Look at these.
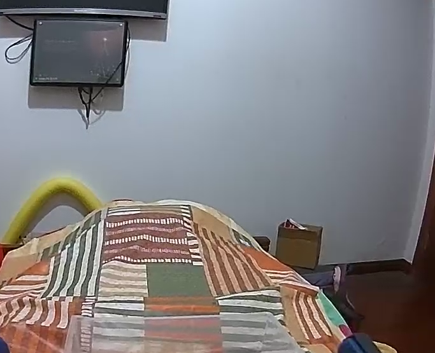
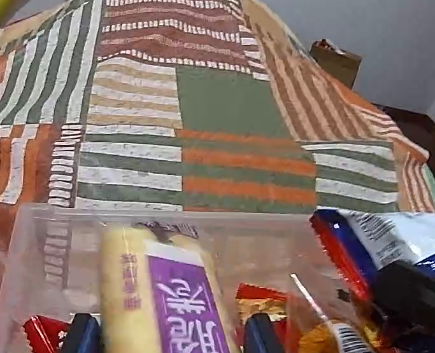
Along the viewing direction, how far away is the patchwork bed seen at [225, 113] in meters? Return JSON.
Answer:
{"value_m": 0.38}
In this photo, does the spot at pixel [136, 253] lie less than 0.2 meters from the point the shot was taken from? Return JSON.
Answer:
{"value": true}
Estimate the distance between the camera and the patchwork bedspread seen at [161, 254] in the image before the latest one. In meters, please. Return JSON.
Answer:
{"value_m": 0.75}
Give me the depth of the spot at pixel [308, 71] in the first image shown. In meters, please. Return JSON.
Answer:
{"value_m": 1.92}
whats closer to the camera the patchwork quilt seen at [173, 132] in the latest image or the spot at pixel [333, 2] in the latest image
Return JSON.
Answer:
{"value": "patchwork quilt seen at [173, 132] in the latest image"}
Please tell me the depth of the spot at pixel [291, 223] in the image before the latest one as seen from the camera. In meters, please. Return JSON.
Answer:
{"value_m": 1.77}
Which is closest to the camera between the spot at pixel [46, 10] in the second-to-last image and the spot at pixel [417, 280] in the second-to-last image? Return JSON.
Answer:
{"value": "spot at pixel [46, 10] in the second-to-last image"}
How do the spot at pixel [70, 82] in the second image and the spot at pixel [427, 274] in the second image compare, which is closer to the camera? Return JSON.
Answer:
{"value": "spot at pixel [427, 274] in the second image"}
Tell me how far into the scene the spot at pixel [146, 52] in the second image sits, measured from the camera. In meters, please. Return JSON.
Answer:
{"value_m": 0.41}
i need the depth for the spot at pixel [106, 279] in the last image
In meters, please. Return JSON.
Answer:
{"value_m": 0.12}
